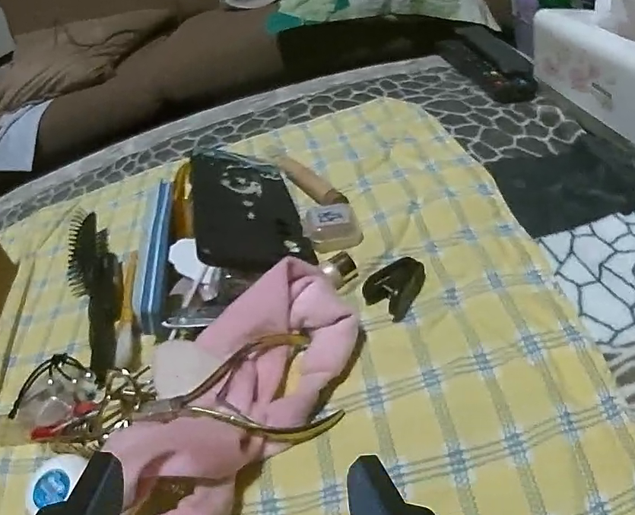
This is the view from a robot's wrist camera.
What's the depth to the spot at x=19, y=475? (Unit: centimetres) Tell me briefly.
21.7cm.
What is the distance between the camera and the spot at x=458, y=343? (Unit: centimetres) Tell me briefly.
Around 23.5cm.
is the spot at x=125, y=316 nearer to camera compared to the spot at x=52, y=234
yes
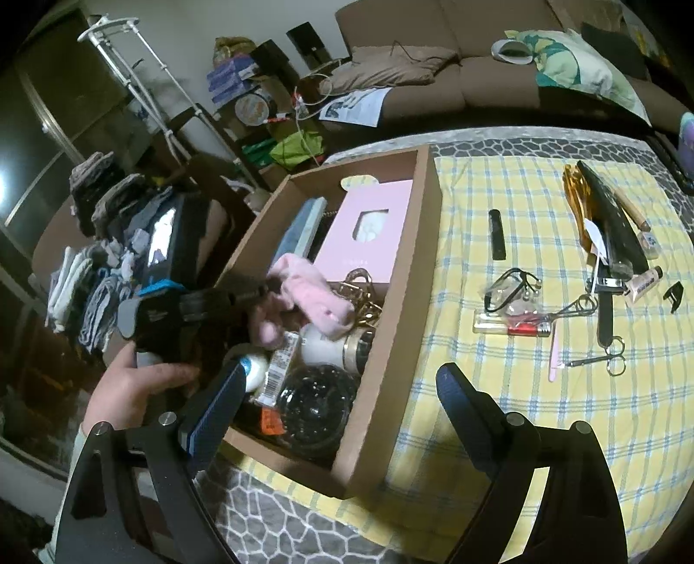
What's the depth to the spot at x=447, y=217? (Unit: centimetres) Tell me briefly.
32.3cm.
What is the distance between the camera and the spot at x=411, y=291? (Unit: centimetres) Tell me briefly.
Around 20.0cm.
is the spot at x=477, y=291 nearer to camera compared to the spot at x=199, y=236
no
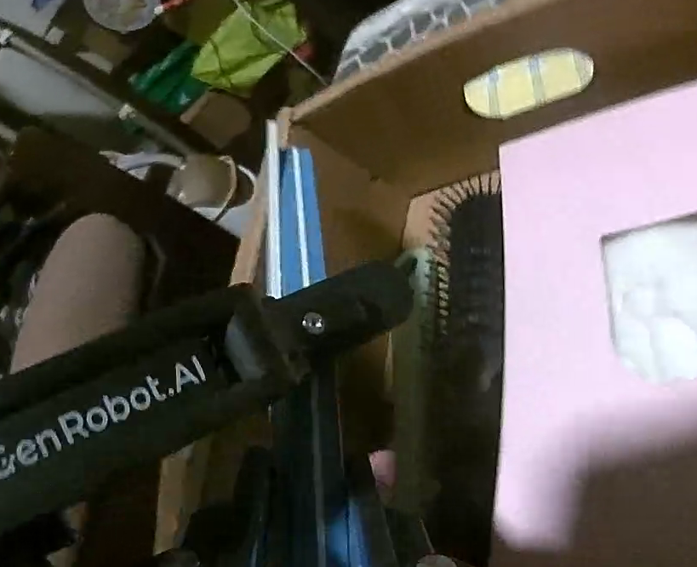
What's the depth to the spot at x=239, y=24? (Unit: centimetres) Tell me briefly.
104.6cm.
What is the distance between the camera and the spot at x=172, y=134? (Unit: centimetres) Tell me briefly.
Around 112.7cm.
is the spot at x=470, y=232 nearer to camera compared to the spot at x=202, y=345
no
